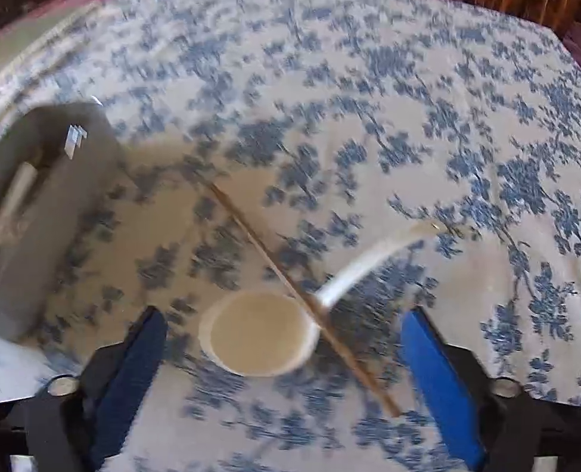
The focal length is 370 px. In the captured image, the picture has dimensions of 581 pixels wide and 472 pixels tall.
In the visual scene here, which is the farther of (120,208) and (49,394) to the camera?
(120,208)

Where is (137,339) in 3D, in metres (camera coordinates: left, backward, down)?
(0.040, -0.089, 0.028)

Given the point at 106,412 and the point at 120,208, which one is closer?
the point at 106,412

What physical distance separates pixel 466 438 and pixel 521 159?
29.6 cm

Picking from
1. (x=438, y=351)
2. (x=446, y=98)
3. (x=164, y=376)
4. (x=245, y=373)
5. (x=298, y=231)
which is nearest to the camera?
(x=438, y=351)

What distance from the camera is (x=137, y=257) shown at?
0.791ft

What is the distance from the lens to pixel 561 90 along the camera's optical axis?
1.148 ft

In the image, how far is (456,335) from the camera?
0.651 ft

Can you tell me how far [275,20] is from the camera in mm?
455

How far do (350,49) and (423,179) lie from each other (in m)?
0.221

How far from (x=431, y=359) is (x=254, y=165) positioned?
0.739 ft

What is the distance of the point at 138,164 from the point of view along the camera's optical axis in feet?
0.968

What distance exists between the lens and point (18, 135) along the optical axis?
0.923 feet

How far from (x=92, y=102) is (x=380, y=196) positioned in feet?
0.837

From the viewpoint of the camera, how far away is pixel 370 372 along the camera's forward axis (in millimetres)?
191

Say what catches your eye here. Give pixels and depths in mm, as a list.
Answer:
- chopstick (298, 293): 219 mm
- white ladle (257, 332): 189 mm

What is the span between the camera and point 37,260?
209 mm

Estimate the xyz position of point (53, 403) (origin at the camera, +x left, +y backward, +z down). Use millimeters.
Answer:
(51, -62, 37)
